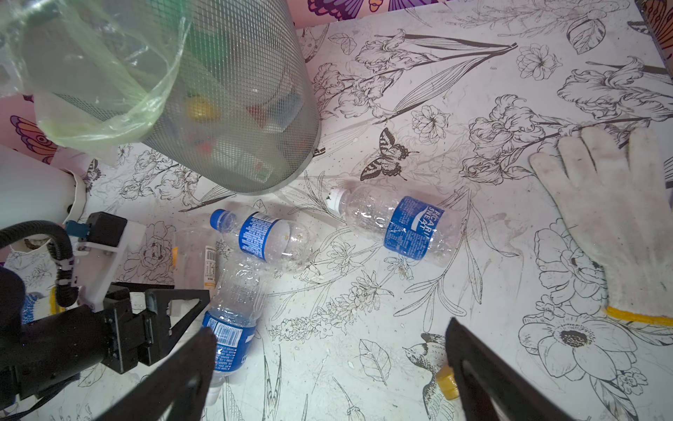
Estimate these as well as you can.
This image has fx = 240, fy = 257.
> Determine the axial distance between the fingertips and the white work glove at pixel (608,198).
19 centimeters
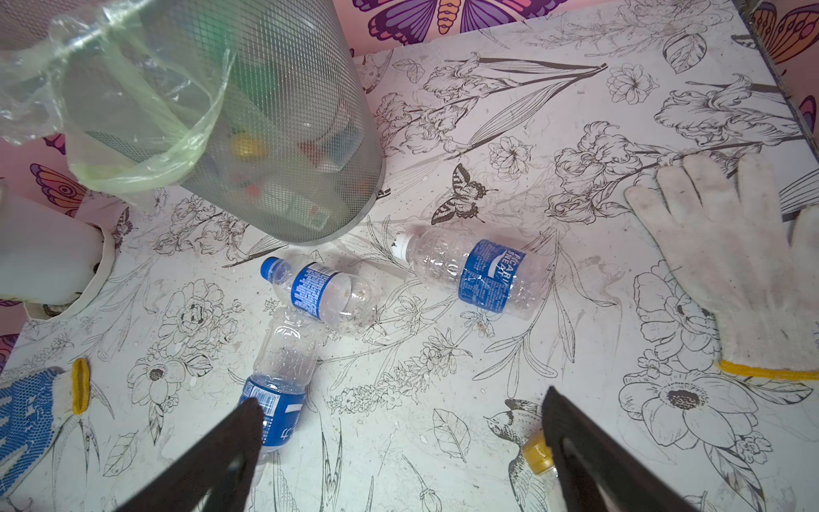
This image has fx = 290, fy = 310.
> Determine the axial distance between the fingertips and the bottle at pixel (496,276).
17 centimeters
